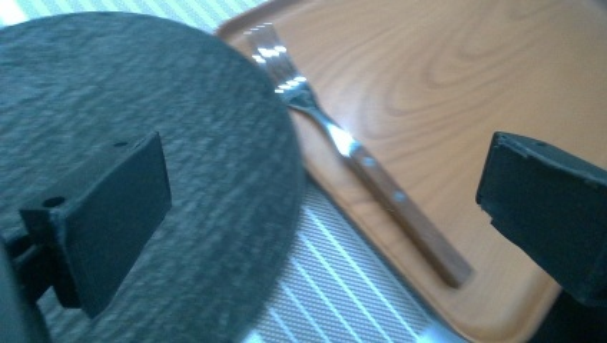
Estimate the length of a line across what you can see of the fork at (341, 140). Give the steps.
Actual size ≈ 21.9 cm
Opposite edges: (250, 30), (460, 285)
Apparent size = √((460 - 250)² + (285 - 30)²) = 330 px
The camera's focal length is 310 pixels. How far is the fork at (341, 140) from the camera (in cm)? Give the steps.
Distance = focal length × actual size / apparent size = 310 × 21.9 / 330 = 20.6 cm
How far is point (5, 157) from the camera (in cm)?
15.5
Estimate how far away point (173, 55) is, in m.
0.19
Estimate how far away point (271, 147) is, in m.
0.17
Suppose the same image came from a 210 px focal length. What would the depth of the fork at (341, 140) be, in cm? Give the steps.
Distance = focal length × actual size / apparent size = 210 × 21.9 / 330 = 13.9 cm
